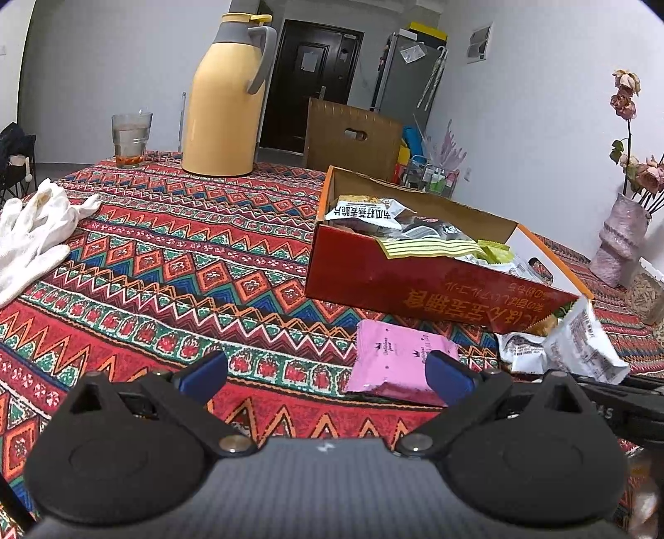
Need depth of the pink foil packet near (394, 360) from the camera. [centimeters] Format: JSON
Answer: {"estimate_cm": 19.7}
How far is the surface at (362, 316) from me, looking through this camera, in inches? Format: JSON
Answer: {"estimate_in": 10.5}
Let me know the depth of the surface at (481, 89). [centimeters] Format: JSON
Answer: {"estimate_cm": 164.7}
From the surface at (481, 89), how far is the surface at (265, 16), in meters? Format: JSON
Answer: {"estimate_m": 1.915}
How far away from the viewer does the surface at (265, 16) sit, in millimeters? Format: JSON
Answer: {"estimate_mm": 372}
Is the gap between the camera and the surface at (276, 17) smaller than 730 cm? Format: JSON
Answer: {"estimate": true}
